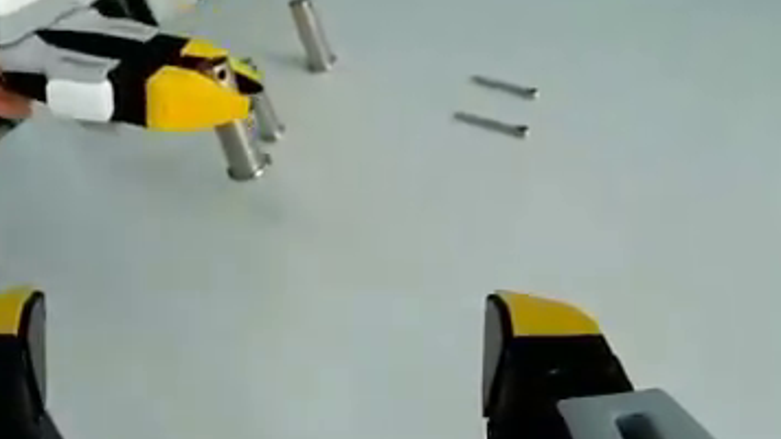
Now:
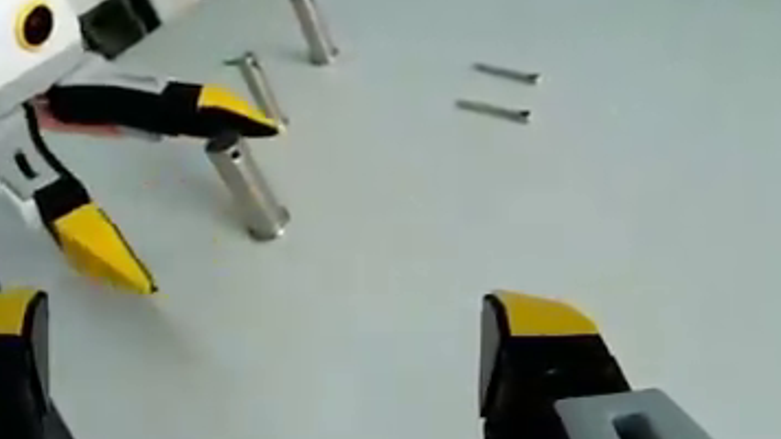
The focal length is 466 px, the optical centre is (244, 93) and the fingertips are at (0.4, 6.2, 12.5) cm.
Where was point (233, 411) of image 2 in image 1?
[220, 412]
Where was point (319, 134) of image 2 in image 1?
[317, 141]
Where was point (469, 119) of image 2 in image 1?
[466, 131]
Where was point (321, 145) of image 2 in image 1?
[319, 151]
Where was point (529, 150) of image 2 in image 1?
[525, 161]
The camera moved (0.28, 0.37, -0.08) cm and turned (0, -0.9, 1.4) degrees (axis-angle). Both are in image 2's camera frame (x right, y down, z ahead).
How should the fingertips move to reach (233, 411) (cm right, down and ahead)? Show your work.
In image 1: (220, 412)
Lens distortion: too large to triangulate
Estimated depth ≈ 16.6 cm
Right of the camera ≈ -0.5 cm
Down from the camera ≈ 13.6 cm
From the fingertips = (right, down, depth) - fingertips = (-0.5, 13.6, 16.6) - (0.4, 6.2, 12.5) = (-0.9, 7.4, 4.1) cm
Would the fingertips close on that exact spot? no
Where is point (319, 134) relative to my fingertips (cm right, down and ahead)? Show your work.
In image 1: (317, 141)
Lens distortion: small
Corrected for the turn = (317, 141) rotated by (0, 0.9, -1.4) degrees = (326, 139)
Disparity in x = 326 - 319 = 7 px, too small to triangulate
Estimated depth ≈ 31.6 cm
Right of the camera = (x - centre x) × depth / focal length = (319 - 244) × 31.6 / 466 = 5.1 cm
Down from the camera = (y - centre y) × depth / focal length = (134 - 93) × 31.6 / 466 = 2.8 cm
From the fingertips = (right, down, depth) - fingertips = (5.1, 2.8, 31.6) - (0.4, 6.2, 12.5) = (4.7, -3.4, 19.1) cm
Would the fingertips close on that exact spot? no
